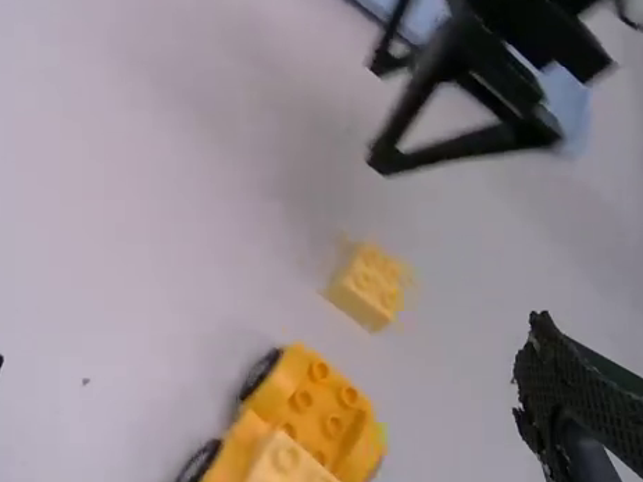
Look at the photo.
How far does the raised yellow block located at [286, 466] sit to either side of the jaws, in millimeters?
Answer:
Right: 13 millimeters
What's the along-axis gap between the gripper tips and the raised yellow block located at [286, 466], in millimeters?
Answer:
Around 55 millimeters
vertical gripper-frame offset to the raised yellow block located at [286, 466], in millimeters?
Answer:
Down: 111 millimeters
